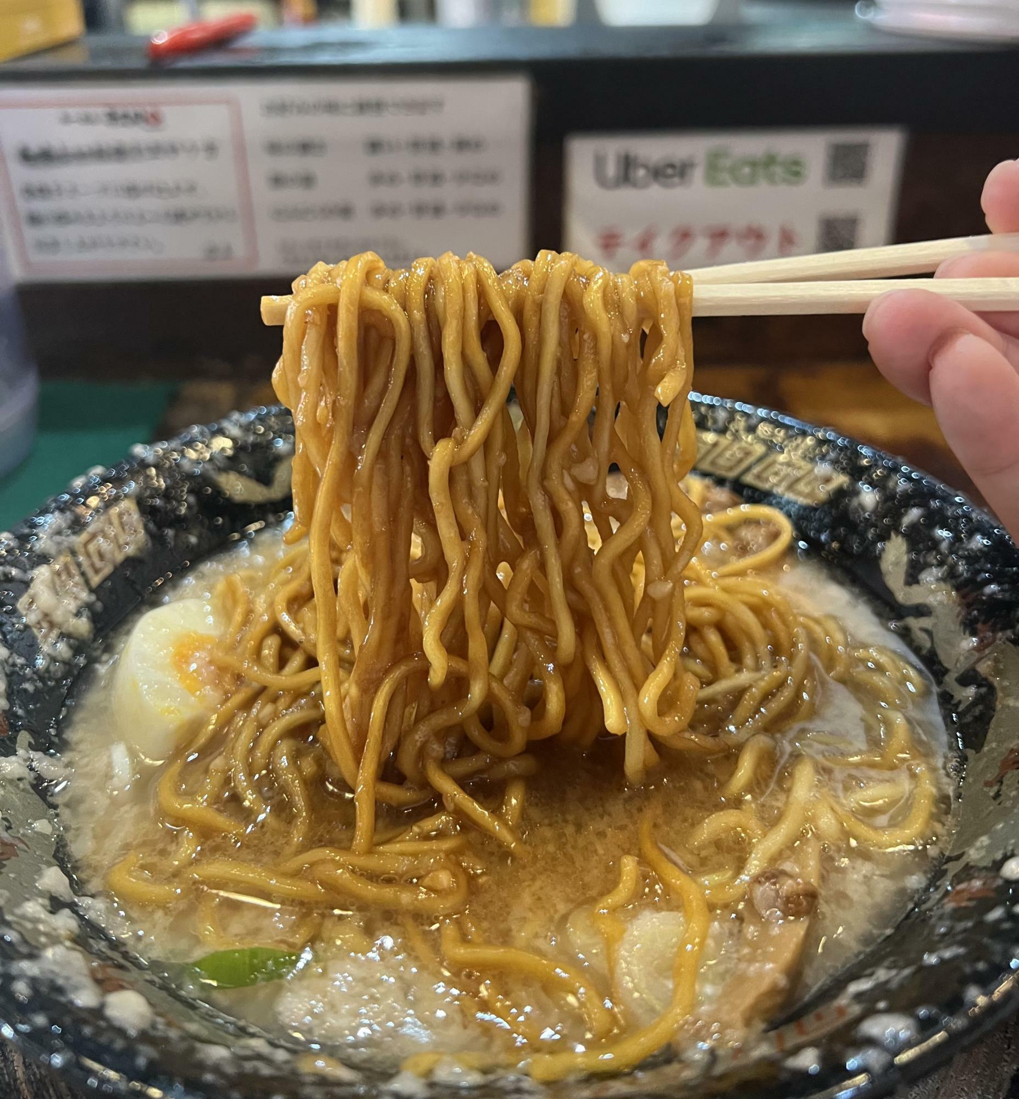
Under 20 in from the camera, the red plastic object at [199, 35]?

no

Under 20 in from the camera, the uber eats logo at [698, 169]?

no

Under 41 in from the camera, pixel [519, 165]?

yes

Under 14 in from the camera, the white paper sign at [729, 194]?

no

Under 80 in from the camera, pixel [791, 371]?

yes

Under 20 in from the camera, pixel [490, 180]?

no

